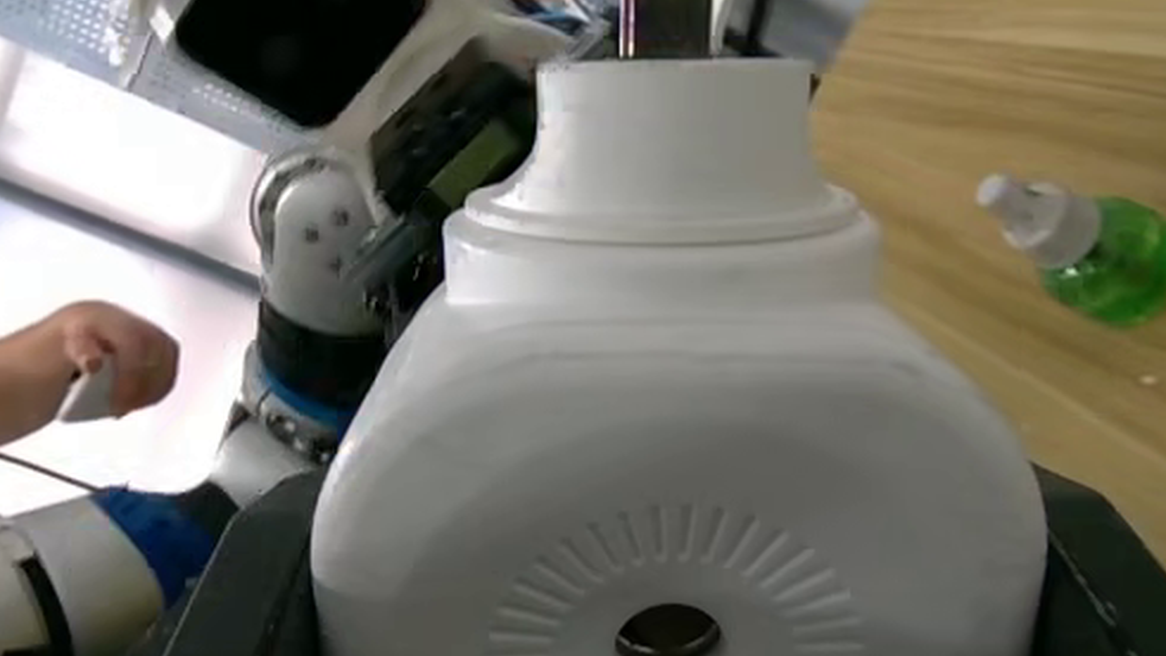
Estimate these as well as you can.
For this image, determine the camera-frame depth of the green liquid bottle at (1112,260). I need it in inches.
about 13.1in
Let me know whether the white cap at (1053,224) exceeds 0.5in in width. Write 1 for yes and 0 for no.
1
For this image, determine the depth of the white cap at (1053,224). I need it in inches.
about 12.7in
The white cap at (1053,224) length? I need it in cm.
about 4.5cm
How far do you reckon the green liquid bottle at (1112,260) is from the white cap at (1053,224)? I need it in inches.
about 1.2in
